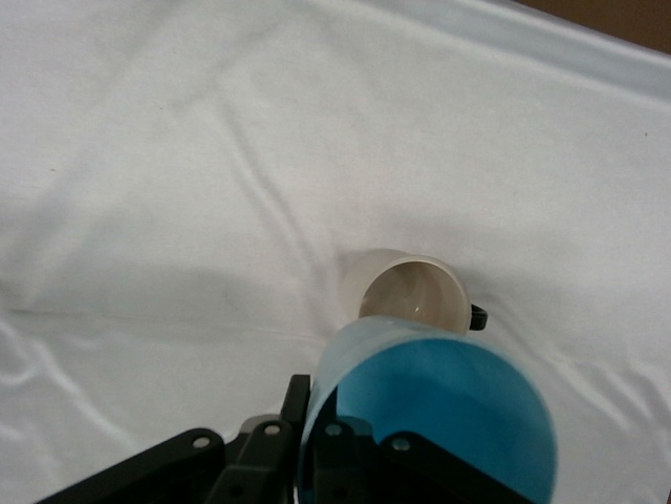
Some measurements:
Depth to point (555, 235), please. (Unit: inches)

Point (555, 235) sits 16.4 in from the camera.

What depth does the camera see the blue cup located at (439, 419) at (inches)?

In this image, the depth of the blue cup located at (439, 419) is roughly 7.4 in.

What distance is the mug located at (411, 293) from the camera at (inches)?

The mug located at (411, 293) sits 15.0 in from the camera.

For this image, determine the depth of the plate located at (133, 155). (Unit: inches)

The camera can't see the plate from here.

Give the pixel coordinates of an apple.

I don't see an apple.

How far away does point (653, 396) sit from the point where this was shot (inches)?

The image puts point (653, 396) at a depth of 18.1 in.

